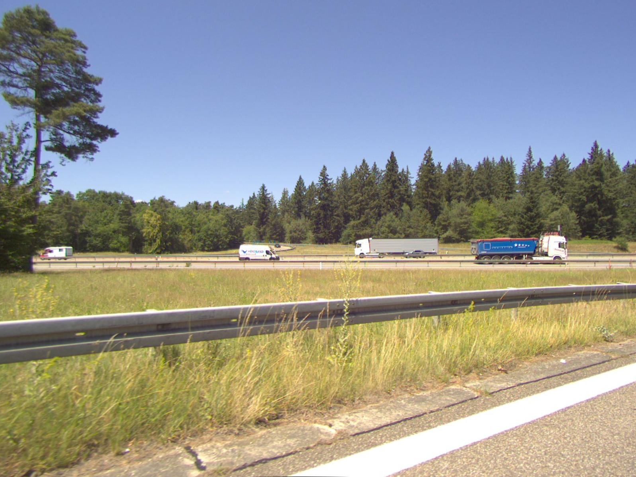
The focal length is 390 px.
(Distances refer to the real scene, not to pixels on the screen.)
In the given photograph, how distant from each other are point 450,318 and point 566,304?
2.80m

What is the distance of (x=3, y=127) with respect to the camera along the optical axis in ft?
80.6

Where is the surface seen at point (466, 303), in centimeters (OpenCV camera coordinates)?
(214, 90, 576)

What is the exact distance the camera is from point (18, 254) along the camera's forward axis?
69.0 feet

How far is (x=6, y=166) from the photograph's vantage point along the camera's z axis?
79.4ft

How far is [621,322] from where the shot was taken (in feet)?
23.3

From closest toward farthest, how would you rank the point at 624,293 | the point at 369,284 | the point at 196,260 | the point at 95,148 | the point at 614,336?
the point at 614,336, the point at 624,293, the point at 369,284, the point at 95,148, the point at 196,260

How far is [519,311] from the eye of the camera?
7.03 meters

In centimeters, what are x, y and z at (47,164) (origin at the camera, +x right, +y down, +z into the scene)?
(-1859, -485, 2616)

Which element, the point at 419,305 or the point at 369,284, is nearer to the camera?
the point at 419,305

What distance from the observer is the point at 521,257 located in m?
50.1

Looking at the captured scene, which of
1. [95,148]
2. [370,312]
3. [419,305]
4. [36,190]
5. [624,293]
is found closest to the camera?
[370,312]

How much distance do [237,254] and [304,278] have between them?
46326 mm

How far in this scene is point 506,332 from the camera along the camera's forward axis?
17.7ft

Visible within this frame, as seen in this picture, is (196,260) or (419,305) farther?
(196,260)

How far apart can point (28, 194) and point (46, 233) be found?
2.89 metres

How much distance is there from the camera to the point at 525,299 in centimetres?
652

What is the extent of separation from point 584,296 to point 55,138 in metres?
30.6

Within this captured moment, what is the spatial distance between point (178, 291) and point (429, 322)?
268 inches

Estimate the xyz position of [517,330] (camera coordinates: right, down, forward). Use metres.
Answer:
(2.73, 1.22, 5.48)

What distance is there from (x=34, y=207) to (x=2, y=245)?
17.4 feet

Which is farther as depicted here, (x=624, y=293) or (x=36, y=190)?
(x=36, y=190)

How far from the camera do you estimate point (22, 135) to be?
25.2 metres
